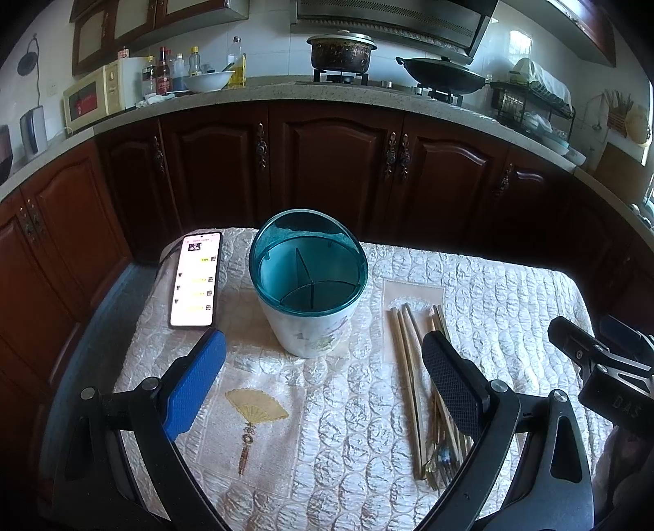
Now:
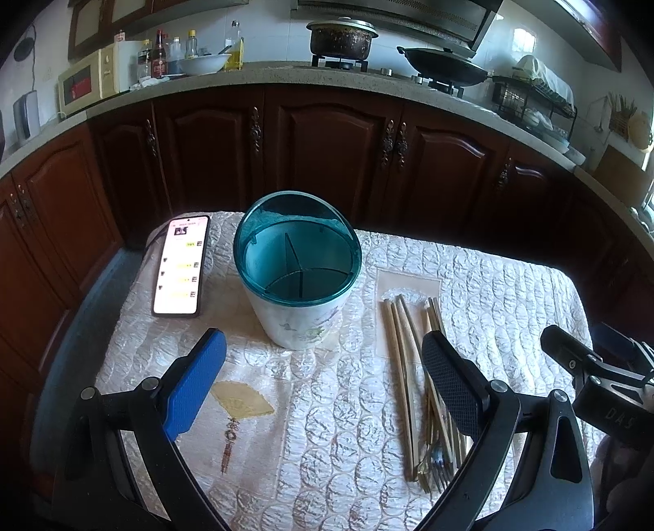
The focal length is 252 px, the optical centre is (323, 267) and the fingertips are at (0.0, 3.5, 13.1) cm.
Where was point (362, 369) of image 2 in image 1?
[371, 374]
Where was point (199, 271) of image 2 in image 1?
[213, 285]
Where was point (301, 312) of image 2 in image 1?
[312, 322]
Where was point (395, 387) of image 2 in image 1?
[403, 391]
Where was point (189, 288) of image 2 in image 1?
[204, 301]
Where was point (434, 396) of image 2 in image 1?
[439, 398]
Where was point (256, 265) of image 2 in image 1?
[270, 279]
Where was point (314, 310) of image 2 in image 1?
[325, 320]
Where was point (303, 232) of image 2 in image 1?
[313, 247]
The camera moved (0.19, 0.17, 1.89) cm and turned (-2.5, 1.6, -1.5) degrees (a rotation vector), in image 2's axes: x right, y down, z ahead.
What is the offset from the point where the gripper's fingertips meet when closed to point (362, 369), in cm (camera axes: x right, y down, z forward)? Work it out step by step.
Same point in image 1: (371, 374)
Lens distortion: small
With the camera's turn undone = (371, 374) rotated by (2.5, -1.6, 1.5) degrees = (360, 362)
Parallax in y = 362 − 369 = -7 px, too small to triangulate
Depth ≈ 27.3 cm
Right of the camera ≈ 4.6 cm
Down from the camera ≈ 11.8 cm
Offset = (right, down, depth) − fingertips = (4.6, 11.8, 27.3) − (0.0, 3.5, 13.1) = (4.6, 8.3, 14.2) cm
Would closing now pinch that exact spot? no
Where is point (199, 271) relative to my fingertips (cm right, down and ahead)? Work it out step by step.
Same point in image 1: (213, 285)
Lens distortion: small
With the camera's turn undone = (213, 285) rotated by (2.5, -1.6, 1.5) degrees = (204, 271)
Parallax in x = 204 − 199 = 5 px, too small to triangulate
Depth ≈ 31.8 cm
Right of the camera ≈ -17.1 cm
Down from the camera ≈ 0.5 cm
Offset = (right, down, depth) − fingertips = (-17.1, 0.5, 31.8) − (0.0, 3.5, 13.1) = (-17.1, -3.0, 18.7) cm
Would closing now pinch that exact spot? no
